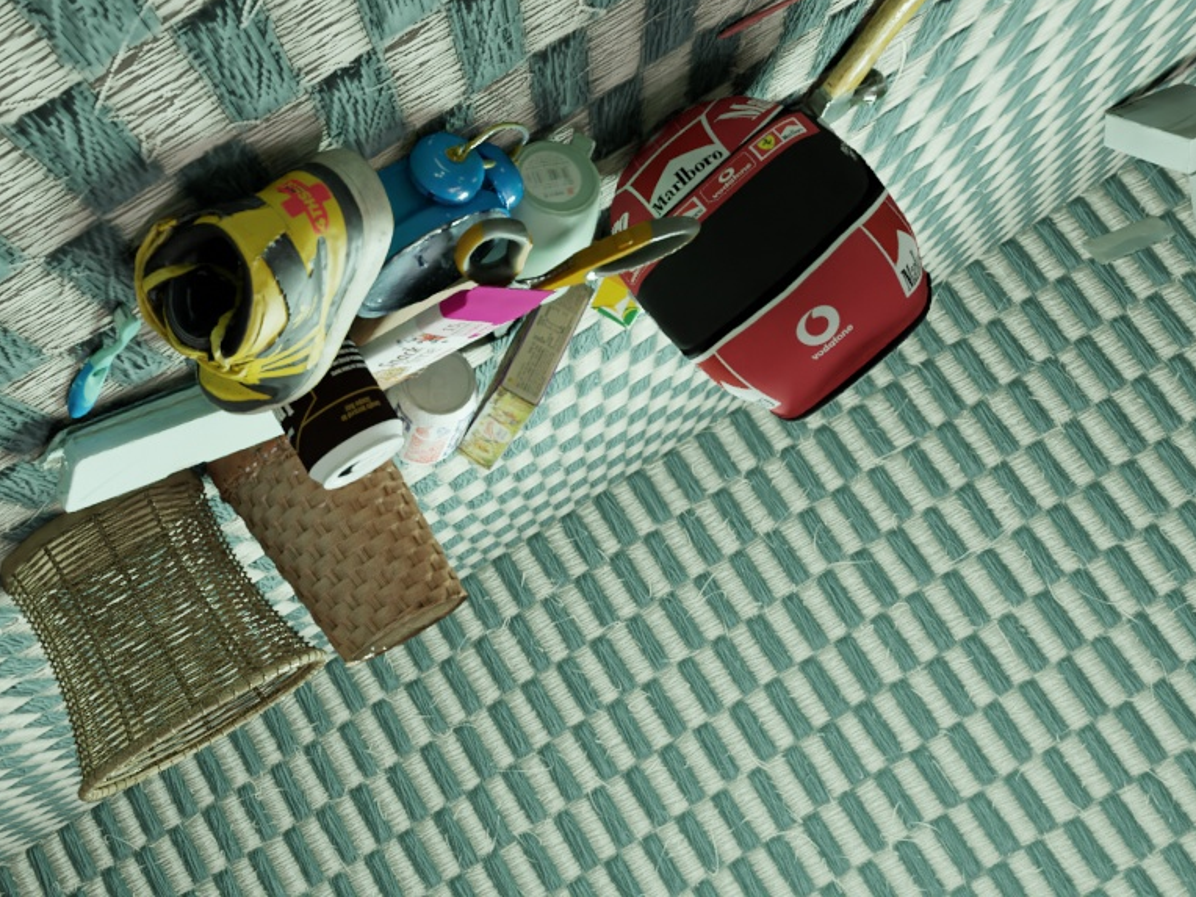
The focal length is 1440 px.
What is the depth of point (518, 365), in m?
1.304
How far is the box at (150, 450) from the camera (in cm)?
102.4
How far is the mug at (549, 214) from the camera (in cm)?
100.5
